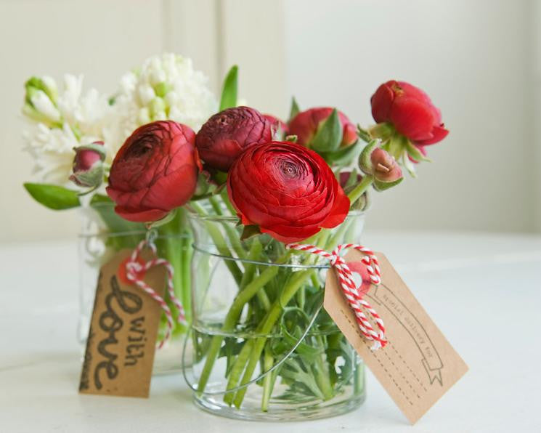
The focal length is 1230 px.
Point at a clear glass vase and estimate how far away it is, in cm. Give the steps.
Position in the image: (267, 327)
Opposite edges: (215, 206), (300, 418)
Size in pixels = √((300 - 215)² + (418 - 206)²) = 228 px
True size ≈ 11.2 cm
Distance from the camera = focal length × true size / size in pixels = 1230 × 11.2 / 228 = 60.4 cm
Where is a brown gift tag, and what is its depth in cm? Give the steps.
Position in the image: (407, 344)
Opposite edges: (344, 257), (438, 398)
Size in pixels = √((438 - 344)² + (398 - 257)²) = 169 px
True size ≈ 8.2 cm
Distance from the camera = focal length × true size / size in pixels = 1230 × 8.2 / 169 = 59.7 cm
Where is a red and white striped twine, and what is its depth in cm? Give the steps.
Position in the image: (353, 288)
Opposite edges: (312, 245), (386, 343)
Size in pixels = √((386 - 312)² + (343 - 245)²) = 123 px
True size ≈ 5.8 cm
Distance from the camera = focal length × true size / size in pixels = 1230 × 5.8 / 123 = 58.0 cm
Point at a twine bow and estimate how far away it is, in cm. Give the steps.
Position in the image: (137, 279)
Opposite edges: (137, 245), (172, 328)
Size in pixels = √((172 - 137)² + (328 - 245)²) = 90 px
True size ≈ 5.0 cm
Distance from the camera = focal length × true size / size in pixels = 1230 × 5.0 / 90 = 68.3 cm
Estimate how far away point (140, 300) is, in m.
0.678
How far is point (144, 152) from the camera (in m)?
0.569
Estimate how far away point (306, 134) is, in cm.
65.2
